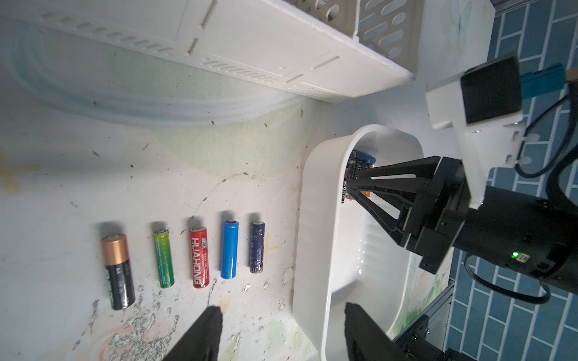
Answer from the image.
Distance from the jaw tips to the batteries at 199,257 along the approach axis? about 6.3 centimetres
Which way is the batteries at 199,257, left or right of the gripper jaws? left
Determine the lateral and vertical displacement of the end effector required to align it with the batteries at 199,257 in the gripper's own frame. left: 6.9 centimetres, down: 3.2 centimetres
